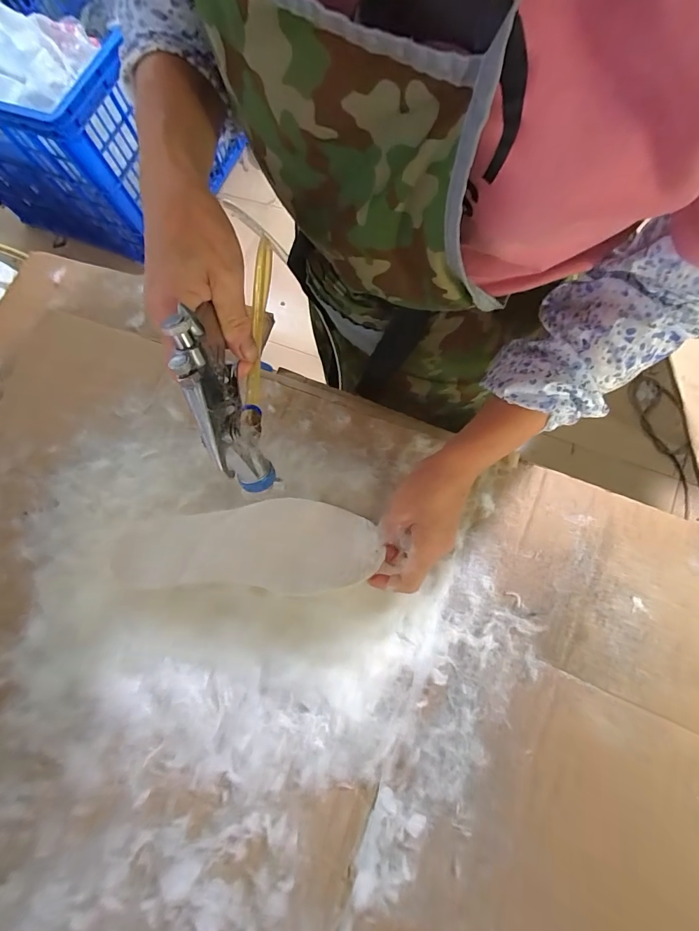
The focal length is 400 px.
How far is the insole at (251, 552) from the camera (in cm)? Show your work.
Endpoints: (118, 547), (384, 547)
True size ≈ 25.8 cm
Apparent size = 384 - 118 = 266 px
Distance = focal length * true size / apparent size = 400 * 25.8 / 266 = 38.8 cm
